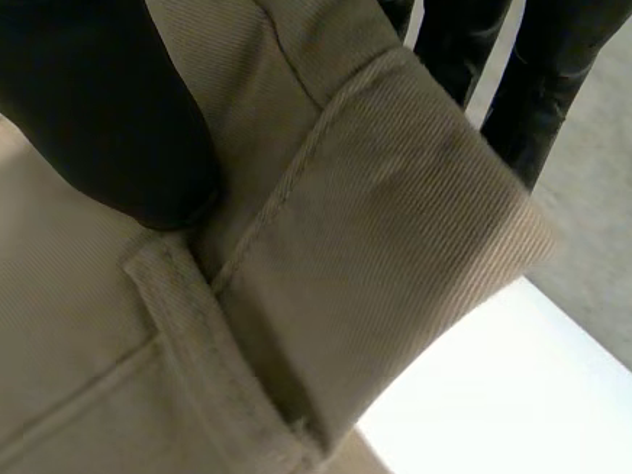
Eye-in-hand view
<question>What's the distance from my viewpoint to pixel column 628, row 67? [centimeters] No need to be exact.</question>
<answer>Looks like 54 cm.</answer>
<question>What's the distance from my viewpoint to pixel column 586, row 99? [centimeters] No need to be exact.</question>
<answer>Looks like 56 cm.</answer>
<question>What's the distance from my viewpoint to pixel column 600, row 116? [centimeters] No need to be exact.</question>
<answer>Looks like 56 cm.</answer>
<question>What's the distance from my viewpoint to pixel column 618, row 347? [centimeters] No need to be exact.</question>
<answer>Looks like 60 cm.</answer>
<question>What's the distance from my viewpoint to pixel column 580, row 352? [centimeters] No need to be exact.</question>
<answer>Looks like 55 cm.</answer>
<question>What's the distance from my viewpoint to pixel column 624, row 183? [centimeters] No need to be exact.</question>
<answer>Looks like 56 cm.</answer>
